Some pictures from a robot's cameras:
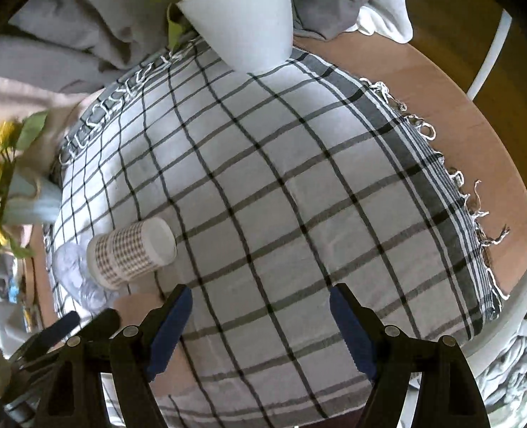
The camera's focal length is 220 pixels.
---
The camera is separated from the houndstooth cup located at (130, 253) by 7 inches.
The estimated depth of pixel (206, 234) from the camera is 9 inches.
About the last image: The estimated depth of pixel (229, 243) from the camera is 9 inches.
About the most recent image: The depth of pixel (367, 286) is 7 inches.
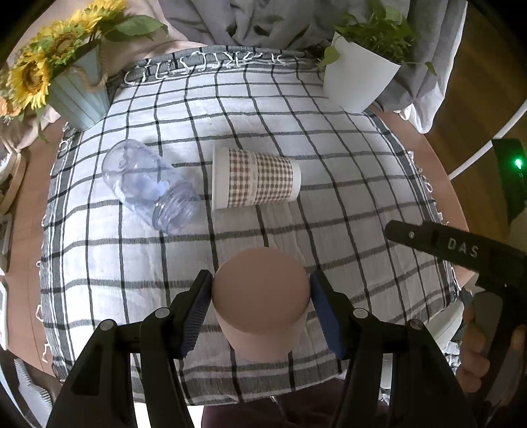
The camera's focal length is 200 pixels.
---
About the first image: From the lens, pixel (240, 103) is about 10 inches away.
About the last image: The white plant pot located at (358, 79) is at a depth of 11 inches.
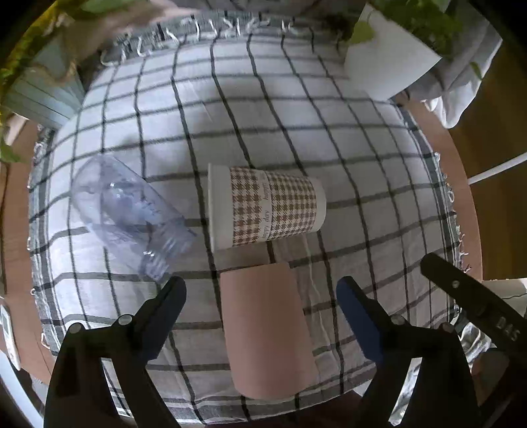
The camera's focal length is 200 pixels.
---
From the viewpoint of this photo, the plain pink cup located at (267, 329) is 5 inches away.
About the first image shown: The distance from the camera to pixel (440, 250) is 6 inches.
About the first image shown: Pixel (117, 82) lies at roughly 13 inches from the camera.
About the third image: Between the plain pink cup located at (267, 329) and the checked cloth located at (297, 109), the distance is 10 inches.
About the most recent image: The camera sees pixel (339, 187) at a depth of 9 inches.
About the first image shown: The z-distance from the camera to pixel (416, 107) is 8 inches.
